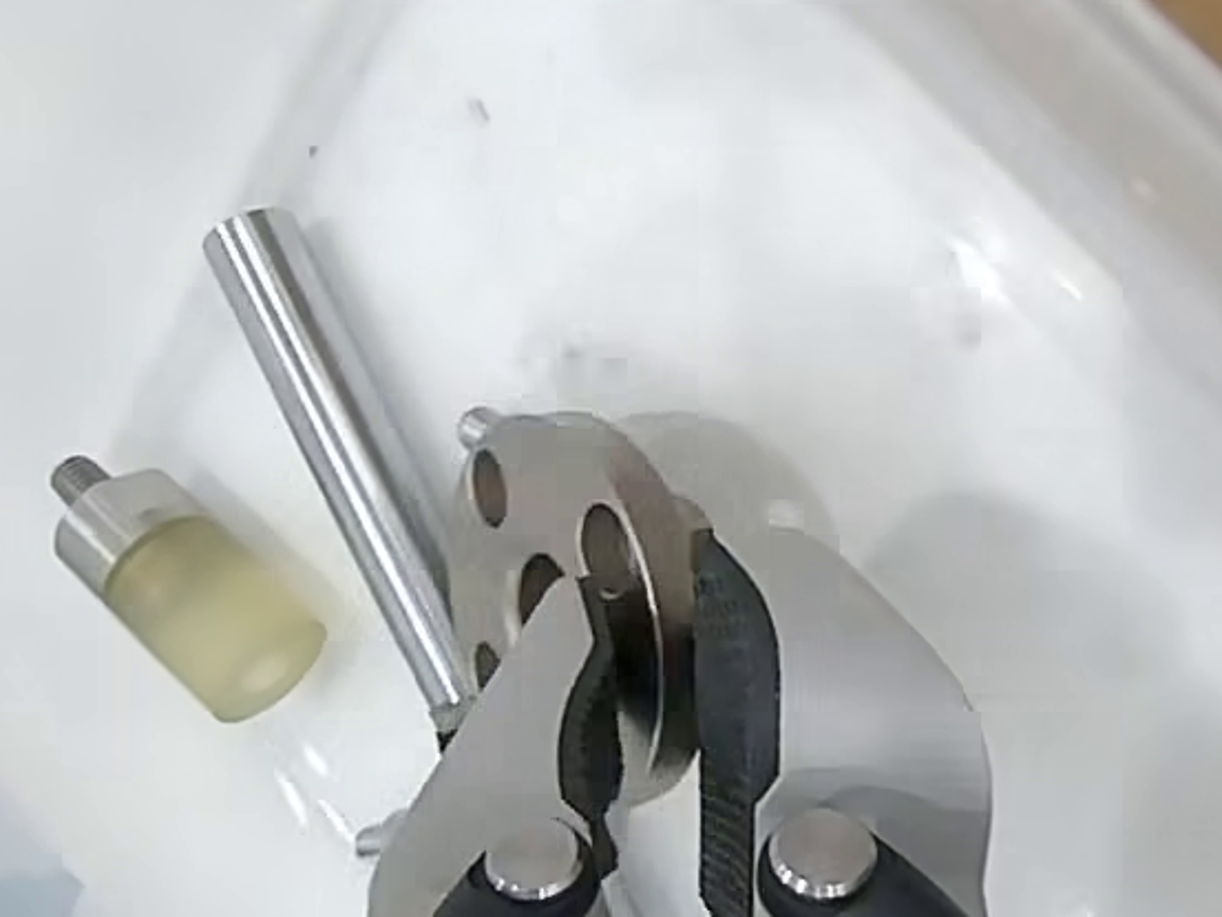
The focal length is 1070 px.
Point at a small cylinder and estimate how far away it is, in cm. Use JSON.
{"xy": [188, 588], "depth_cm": 19.0}
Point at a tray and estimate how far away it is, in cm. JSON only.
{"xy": [1198, 98], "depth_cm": 12.3}
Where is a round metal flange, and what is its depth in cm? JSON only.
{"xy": [546, 504], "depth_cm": 12.7}
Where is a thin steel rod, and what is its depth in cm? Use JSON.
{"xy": [310, 390], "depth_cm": 17.9}
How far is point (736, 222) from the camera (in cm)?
15.1
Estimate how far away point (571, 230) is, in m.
0.161
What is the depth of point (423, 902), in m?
0.084
